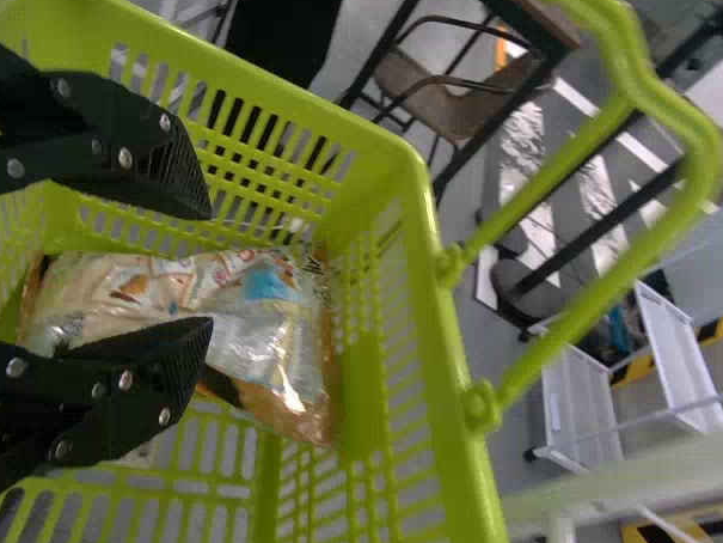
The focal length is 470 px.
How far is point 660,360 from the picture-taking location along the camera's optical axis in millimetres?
1344

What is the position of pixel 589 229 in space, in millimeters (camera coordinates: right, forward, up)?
(862, 1748, 161)

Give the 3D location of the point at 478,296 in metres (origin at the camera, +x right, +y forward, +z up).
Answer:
(0.472, 1.892, -0.099)

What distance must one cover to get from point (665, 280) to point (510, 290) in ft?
2.222

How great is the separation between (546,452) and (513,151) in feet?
6.539

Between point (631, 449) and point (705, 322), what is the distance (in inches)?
21.09

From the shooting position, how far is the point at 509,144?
2949 mm

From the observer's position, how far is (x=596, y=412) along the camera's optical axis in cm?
173.9

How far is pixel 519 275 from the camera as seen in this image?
2.052 m

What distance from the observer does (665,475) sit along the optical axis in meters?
0.186

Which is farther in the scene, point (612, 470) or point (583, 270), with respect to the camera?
point (583, 270)

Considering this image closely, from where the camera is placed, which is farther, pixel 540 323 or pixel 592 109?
pixel 592 109

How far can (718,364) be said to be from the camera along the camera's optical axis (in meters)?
1.549

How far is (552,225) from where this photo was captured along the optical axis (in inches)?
103.69

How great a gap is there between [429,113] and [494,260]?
2.571 feet

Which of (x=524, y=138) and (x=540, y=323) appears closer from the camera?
(x=540, y=323)

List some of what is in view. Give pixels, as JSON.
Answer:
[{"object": "pale bag", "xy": [274, 322]}]

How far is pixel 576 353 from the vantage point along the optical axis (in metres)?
1.877
